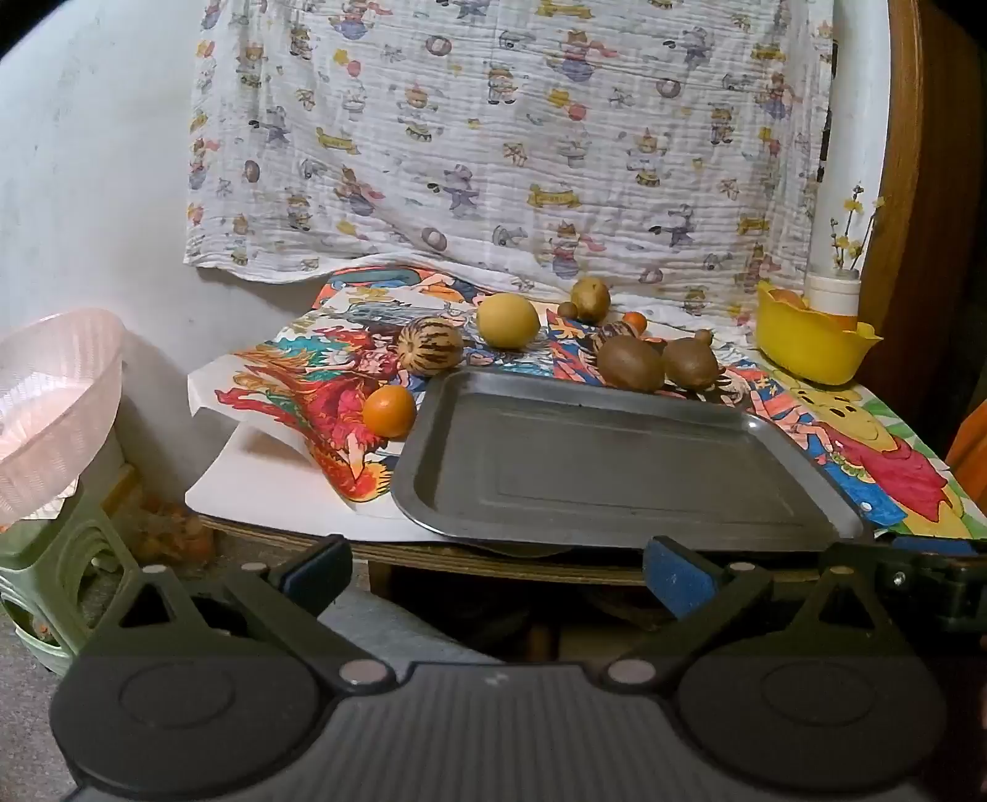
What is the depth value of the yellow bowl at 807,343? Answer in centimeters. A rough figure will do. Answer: 50 cm
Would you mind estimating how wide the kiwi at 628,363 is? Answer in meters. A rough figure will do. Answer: 0.06 m
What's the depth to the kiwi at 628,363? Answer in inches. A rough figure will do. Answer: 15 in
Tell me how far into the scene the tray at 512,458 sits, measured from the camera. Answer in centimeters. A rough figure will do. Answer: 29 cm
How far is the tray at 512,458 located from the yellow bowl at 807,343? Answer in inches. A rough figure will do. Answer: 19 in
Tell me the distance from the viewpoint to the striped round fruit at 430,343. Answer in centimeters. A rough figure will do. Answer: 34 cm
